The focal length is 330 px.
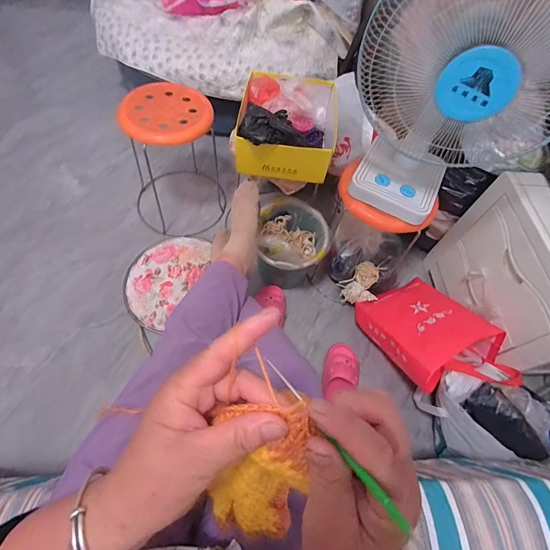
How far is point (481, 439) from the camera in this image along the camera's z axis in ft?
2.750

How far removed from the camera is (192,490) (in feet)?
0.627

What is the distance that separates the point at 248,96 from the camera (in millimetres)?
925

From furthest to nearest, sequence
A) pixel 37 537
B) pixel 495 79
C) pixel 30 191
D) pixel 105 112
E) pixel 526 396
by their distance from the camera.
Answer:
pixel 105 112
pixel 30 191
pixel 526 396
pixel 495 79
pixel 37 537

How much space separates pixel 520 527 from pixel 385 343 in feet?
1.741

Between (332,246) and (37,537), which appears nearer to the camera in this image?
(37,537)

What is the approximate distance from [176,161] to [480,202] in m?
1.215

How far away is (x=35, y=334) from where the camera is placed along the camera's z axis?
1.096 meters

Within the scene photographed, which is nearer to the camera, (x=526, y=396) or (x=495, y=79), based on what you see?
(x=495, y=79)

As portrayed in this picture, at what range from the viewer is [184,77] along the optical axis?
134.2 cm

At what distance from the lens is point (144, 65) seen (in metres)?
1.368

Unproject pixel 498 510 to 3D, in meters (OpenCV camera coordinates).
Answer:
(0.332, 0.348, 0.510)

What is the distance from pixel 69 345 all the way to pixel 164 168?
2.753 feet

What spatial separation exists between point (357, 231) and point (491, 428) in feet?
2.194

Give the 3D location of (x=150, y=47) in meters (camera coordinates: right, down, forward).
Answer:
(-0.519, -0.956, 1.360)

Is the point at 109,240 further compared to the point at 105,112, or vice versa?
the point at 105,112

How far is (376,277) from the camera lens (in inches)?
44.12

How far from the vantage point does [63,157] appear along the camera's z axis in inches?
57.51

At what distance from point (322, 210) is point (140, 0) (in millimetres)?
1332

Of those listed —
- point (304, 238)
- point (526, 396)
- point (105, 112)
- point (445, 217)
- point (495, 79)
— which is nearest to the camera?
point (495, 79)

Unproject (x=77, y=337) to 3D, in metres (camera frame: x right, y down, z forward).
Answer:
(-0.642, 0.200, 1.093)

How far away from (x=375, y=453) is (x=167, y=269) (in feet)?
2.642

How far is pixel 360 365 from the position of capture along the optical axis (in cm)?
113.3
